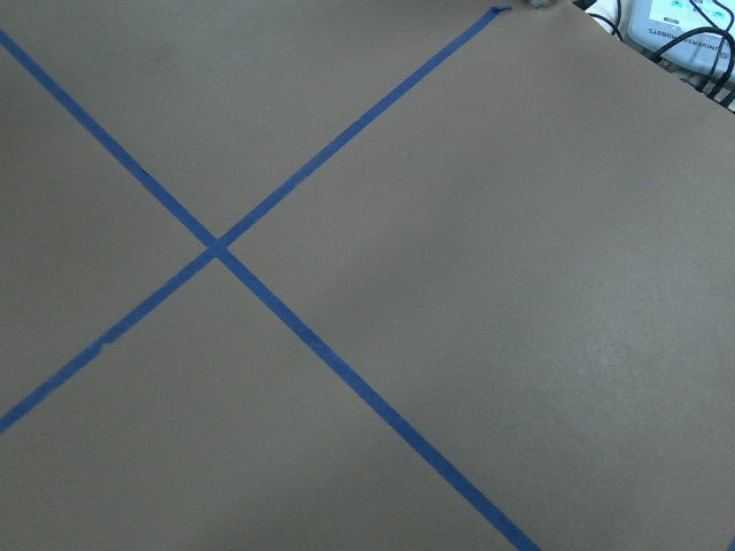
Give the depth of pixel (168, 106) relative to the camera. (Unit: cm) A rough figure will do. Just the number.
=> 45
distance from camera to pixel (199, 56), in cm? A rough figure will do. Just the number.
=> 47
What distance is pixel (129, 164) from the camera at, in cm? A rough figure will do. Just the number.
=> 43
